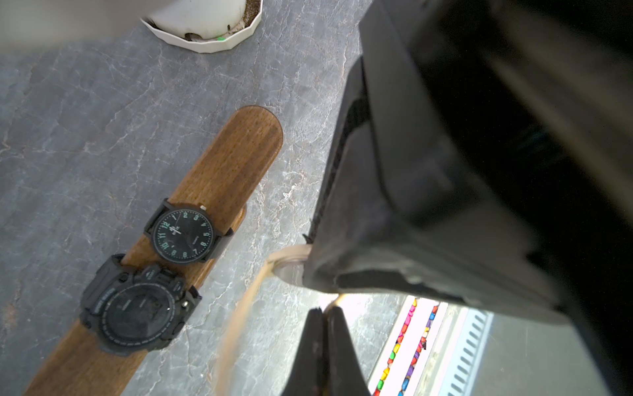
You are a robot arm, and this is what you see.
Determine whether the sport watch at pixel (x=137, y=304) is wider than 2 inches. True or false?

true

